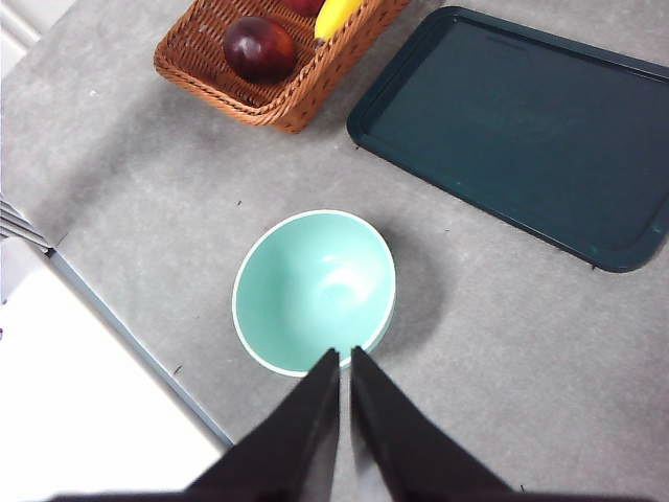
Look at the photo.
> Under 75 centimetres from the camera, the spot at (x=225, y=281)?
Yes
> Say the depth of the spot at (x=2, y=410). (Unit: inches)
About 17.3 inches
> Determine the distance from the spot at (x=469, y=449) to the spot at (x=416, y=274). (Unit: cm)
About 12.6 centimetres
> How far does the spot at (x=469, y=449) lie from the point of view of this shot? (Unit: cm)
About 30.4 centimetres
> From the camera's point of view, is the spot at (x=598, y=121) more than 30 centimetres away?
Yes
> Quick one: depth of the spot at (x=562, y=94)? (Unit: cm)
About 37.6 centimetres
